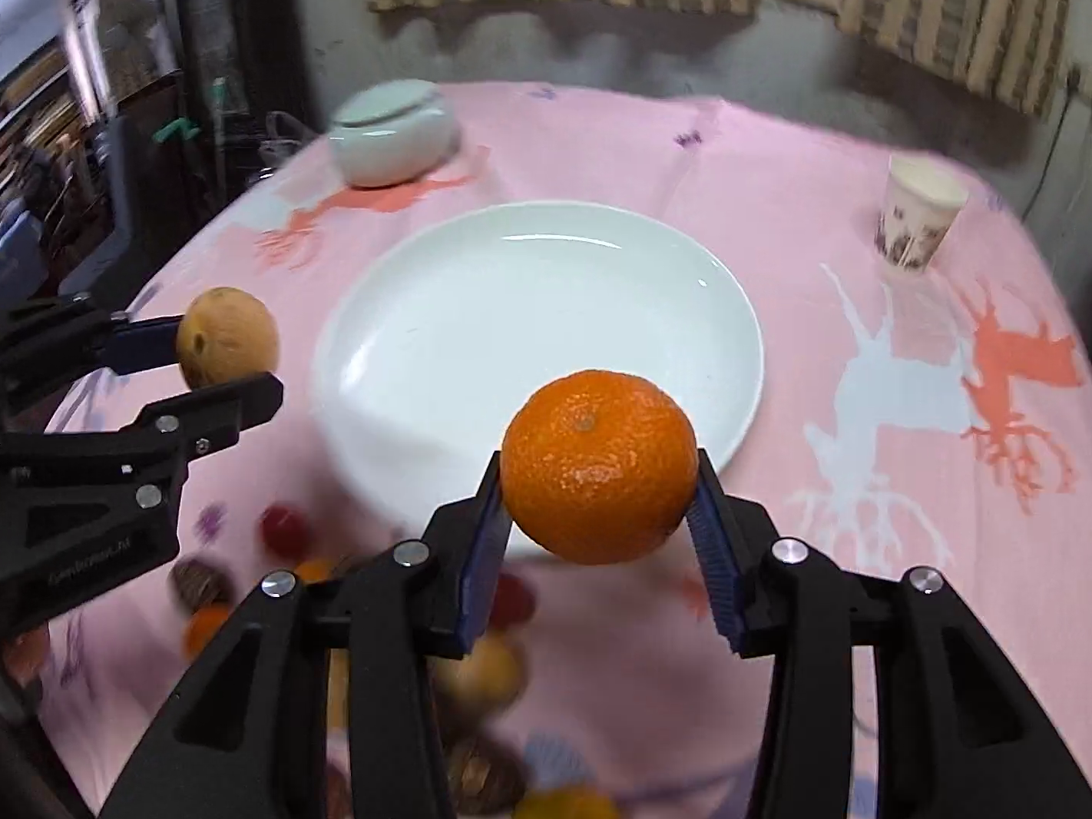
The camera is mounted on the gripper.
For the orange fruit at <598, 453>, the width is 4.3 centimeters.
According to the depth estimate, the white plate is 31.0 centimeters from the camera.
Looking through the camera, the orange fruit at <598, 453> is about 9.4 centimeters away.
